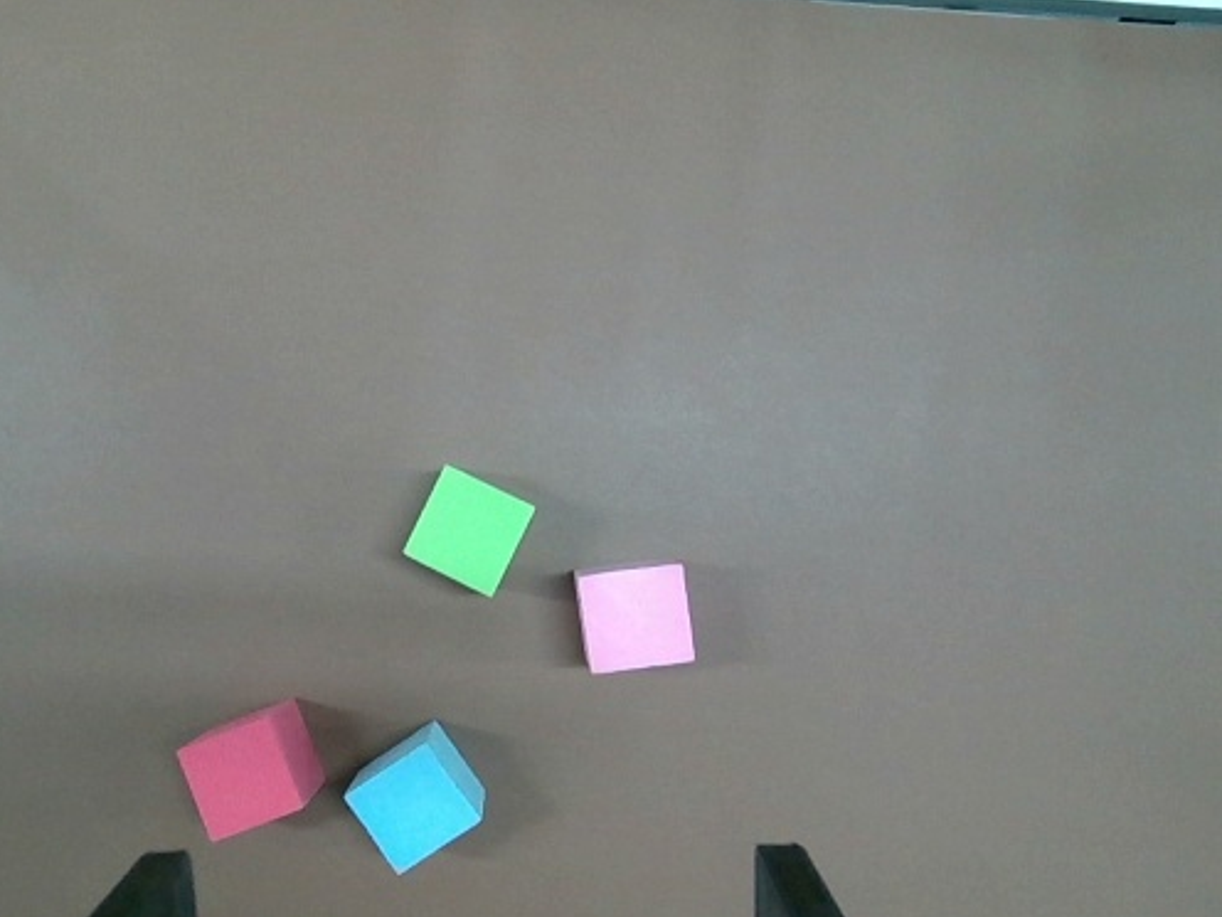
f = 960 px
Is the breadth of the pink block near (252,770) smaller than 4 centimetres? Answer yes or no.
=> No
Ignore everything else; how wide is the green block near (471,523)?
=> Something like 5.8 centimetres.
